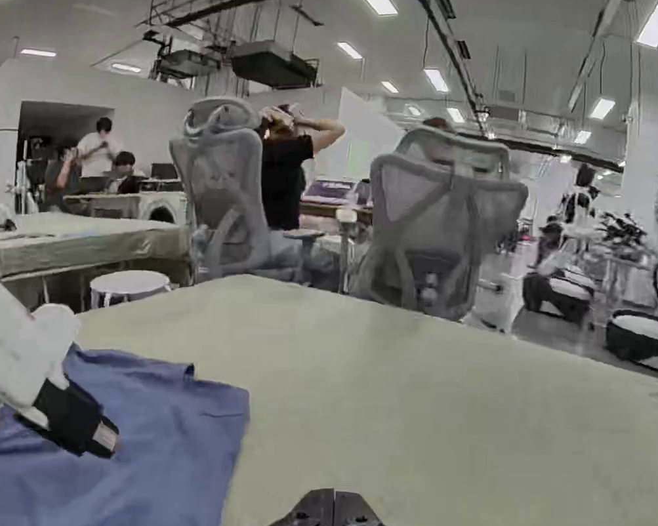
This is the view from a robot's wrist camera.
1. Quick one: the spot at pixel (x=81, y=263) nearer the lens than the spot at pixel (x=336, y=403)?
No.
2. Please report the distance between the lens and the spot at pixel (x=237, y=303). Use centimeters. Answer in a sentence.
The spot at pixel (x=237, y=303) sits about 103.0 centimeters away.
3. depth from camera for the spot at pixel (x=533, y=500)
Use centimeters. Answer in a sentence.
It's about 34.7 centimeters away.
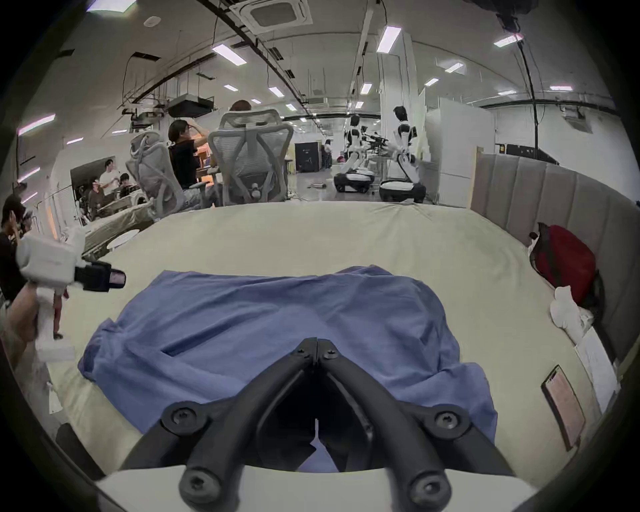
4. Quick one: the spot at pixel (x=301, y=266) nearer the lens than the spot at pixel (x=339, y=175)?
Yes.
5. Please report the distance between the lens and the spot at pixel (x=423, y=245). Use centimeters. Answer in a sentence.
The spot at pixel (x=423, y=245) sits about 49.1 centimeters away.
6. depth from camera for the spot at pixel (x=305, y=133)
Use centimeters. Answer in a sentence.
It's about 652.4 centimeters away.
